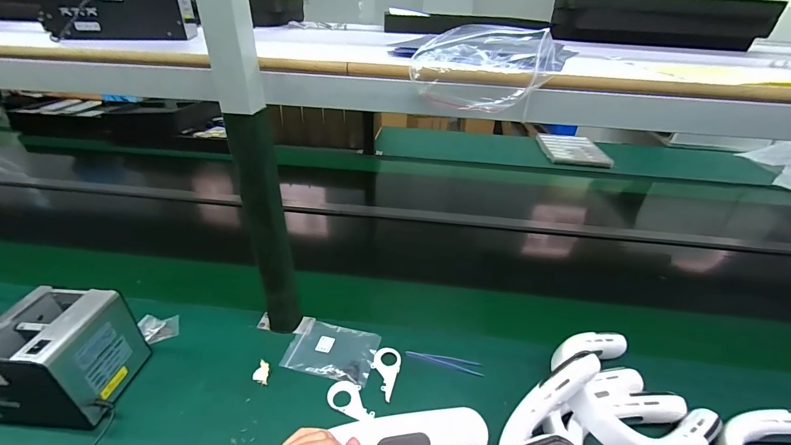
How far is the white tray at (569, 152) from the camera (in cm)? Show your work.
Endpoints: (542, 152), (611, 158)
Physical size ~ 30.7 cm
Size in pixels = sqrt((611 - 542)**2 + (158 - 152)**2) = 69 px
Focal length ~ 350 px
Depth = focal length * physical size / size in pixels = 350 * 30.7 / 69 = 155.7 cm
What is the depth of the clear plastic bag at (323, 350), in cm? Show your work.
Endpoints: (291, 341), (372, 362)
Physical size ~ 14.6 cm
Size in pixels = sqrt((372 - 291)**2 + (362 - 341)**2) = 84 px
Depth = focal length * physical size / size in pixels = 350 * 14.6 / 84 = 60.8 cm
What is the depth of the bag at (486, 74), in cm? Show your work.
Endpoints: (413, 56), (564, 64)
Physical size ~ 17.9 cm
Size in pixels = sqrt((564 - 413)**2 + (64 - 56)**2) = 151 px
Depth = focal length * physical size / size in pixels = 350 * 17.9 / 151 = 41.5 cm
